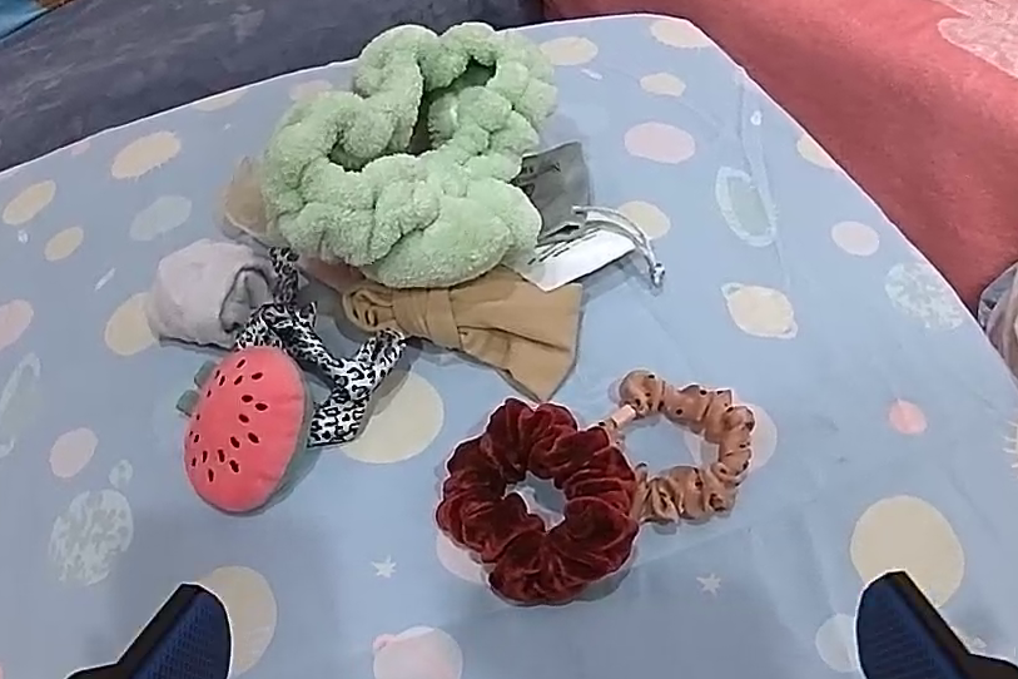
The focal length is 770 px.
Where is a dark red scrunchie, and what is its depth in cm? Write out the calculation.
Position in the image: (531, 559)
Endpoints: (477, 558), (614, 440)
Span in the image = √((614 - 477)² + (558 - 440)²) = 181 px
Physical span ≈ 7.0 cm
Depth = focal length × physical span / span in the image = 770 × 7.0 / 181 = 29.8 cm
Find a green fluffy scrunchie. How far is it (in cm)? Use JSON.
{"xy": [420, 213], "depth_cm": 32.0}
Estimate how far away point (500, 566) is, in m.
0.284
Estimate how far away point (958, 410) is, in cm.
33.4
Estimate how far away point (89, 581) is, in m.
0.301
